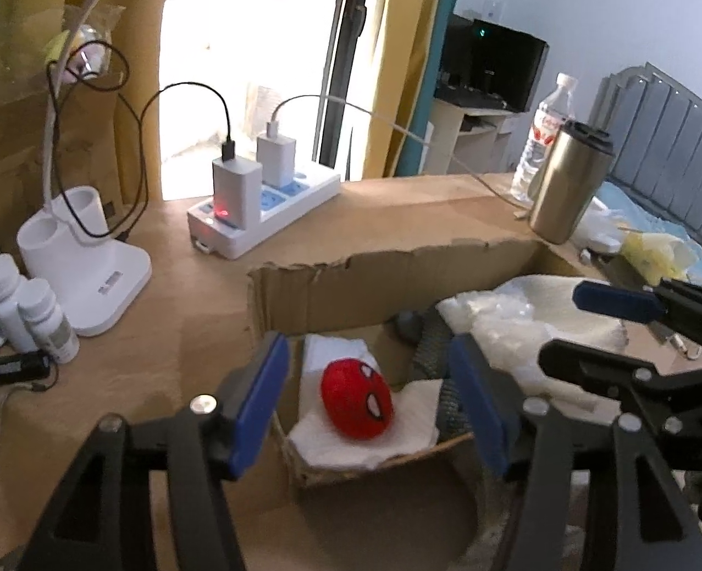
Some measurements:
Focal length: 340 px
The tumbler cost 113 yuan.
Where along the depth axis is the red Spider-Man plush ball at <358, 404>, counting from the camera?
=> 6.5 in
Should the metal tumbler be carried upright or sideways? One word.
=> Upright
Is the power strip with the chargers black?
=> No, the power strip is white.
Depth to pixel <232, 191>, please.
=> 10.6 in
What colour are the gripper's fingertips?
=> Dark blue
whats closer to the camera the white cloth at <413, 432> or the cardboard box at <369, 280>
=> The white cloth
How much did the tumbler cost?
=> The tumbler cost 113 yuan.
